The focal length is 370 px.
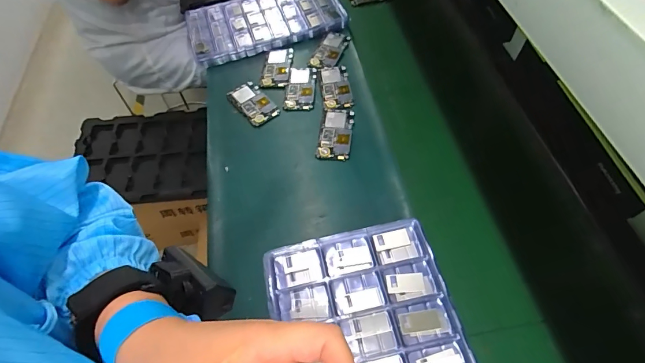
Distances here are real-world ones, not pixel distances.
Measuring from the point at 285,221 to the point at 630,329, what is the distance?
0.537 meters

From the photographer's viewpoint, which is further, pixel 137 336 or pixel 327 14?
pixel 327 14

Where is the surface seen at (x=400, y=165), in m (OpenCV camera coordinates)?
(0.144, -0.029, 0.684)

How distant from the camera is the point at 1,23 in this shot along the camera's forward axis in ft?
3.556

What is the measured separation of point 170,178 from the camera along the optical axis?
1.045m

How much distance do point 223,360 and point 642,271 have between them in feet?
2.117

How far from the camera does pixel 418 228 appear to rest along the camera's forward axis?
46.5 cm

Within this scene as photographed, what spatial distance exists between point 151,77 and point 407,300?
95.1 centimetres

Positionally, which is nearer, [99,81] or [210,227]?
[210,227]

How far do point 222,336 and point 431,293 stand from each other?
294 millimetres

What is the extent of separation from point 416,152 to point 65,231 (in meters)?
0.585

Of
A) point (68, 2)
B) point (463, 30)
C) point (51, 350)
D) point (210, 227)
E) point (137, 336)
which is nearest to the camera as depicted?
point (51, 350)

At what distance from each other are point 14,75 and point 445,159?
1.375 metres

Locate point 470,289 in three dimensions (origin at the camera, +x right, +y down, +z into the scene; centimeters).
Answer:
(24.0, 17.5, 60.4)

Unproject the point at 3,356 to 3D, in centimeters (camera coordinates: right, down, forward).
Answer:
(-14.3, 7.9, 16.7)

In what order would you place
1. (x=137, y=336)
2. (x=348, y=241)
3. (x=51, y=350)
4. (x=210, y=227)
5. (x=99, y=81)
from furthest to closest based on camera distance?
(x=99, y=81), (x=210, y=227), (x=348, y=241), (x=137, y=336), (x=51, y=350)

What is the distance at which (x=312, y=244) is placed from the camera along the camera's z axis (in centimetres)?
47.1

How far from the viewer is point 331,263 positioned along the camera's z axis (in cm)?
45.7

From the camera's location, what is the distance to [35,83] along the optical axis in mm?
1276

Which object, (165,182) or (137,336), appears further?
(165,182)

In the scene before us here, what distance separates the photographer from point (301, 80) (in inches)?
30.62

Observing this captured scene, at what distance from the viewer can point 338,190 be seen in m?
0.664

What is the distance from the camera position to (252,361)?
192 millimetres
